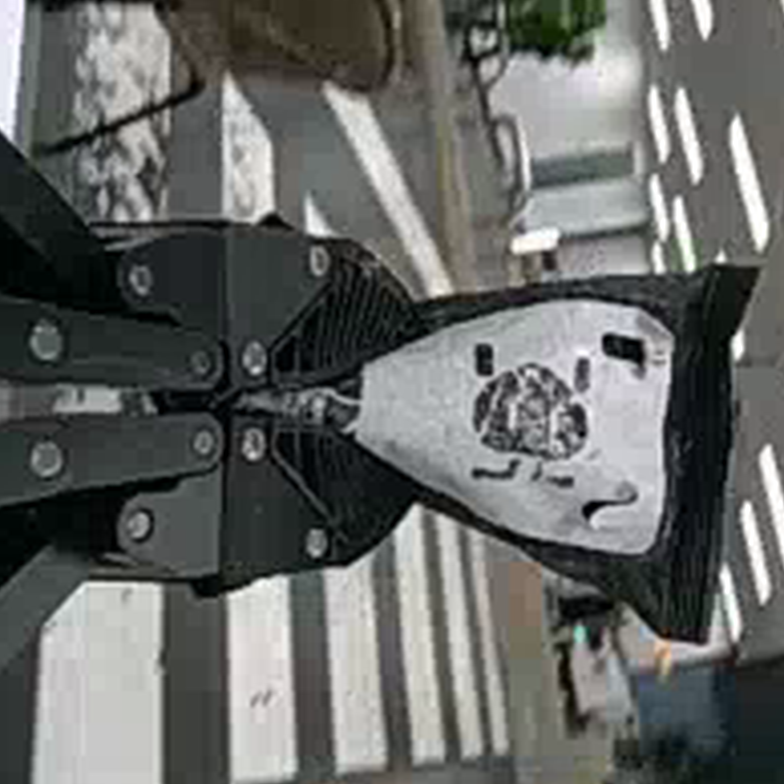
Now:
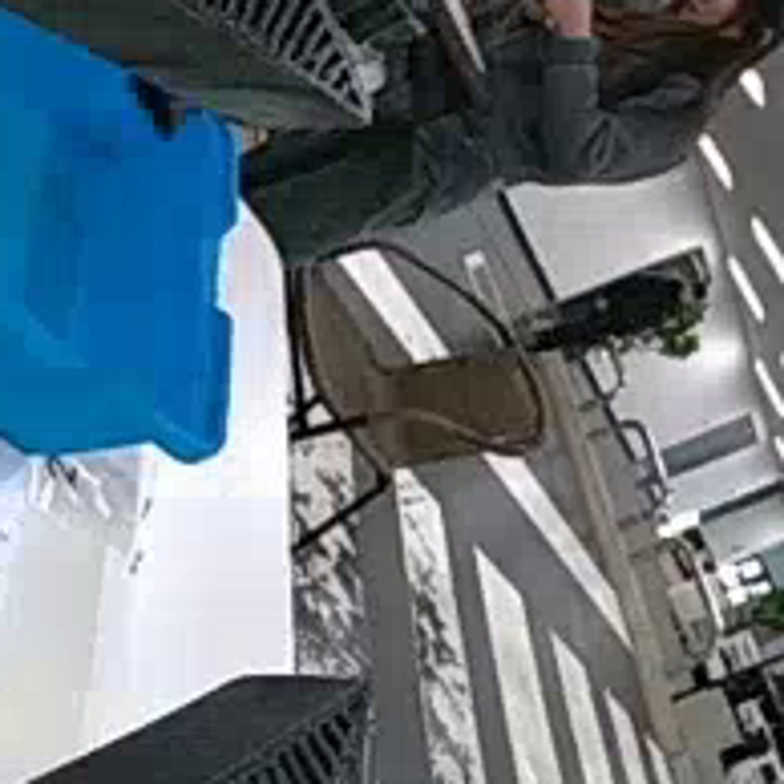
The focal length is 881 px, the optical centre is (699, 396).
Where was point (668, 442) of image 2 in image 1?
[540, 154]
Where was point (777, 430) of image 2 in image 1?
[655, 168]
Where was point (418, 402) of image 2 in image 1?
out of view
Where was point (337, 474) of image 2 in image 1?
[150, 72]
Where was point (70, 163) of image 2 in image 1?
out of view
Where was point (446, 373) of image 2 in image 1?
out of view
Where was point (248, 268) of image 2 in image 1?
out of view
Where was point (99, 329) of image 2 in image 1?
out of view
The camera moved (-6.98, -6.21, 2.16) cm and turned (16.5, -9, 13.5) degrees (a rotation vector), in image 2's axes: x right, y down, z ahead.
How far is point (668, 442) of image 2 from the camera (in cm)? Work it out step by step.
Same point in image 1: (540, 154)
Lens distortion: small
With the camera's turn undone = (540, 154) rotated by (-16.5, 9, -13.5) degrees = (662, 439)
Parallax in x = 662 - 668 = -6 px, too small to triangulate
Depth by eye: about 740.4 cm
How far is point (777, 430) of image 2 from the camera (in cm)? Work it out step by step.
Same point in image 1: (655, 168)
Lens distortion: small
With the camera's turn undone = (655, 168) rotated by (-16.5, 9, -13.5) degrees = (772, 425)
Parallax in x = 772 - 777 = -5 px, too small to triangulate
Depth by eye: about 743.6 cm
